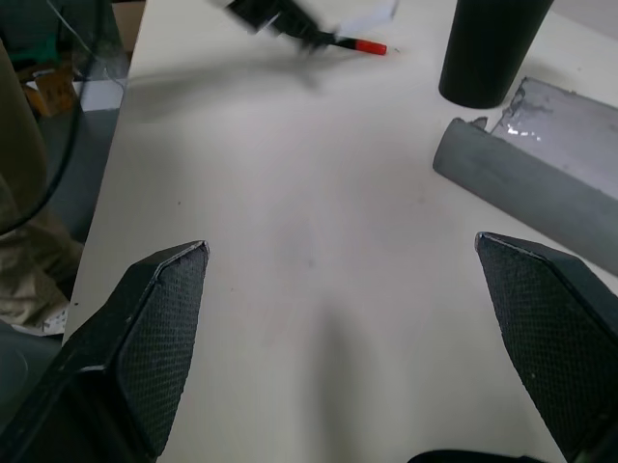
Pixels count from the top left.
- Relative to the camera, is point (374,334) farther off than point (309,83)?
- no
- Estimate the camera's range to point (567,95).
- approx. 11.0 in
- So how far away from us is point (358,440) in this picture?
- approx. 5.7 in
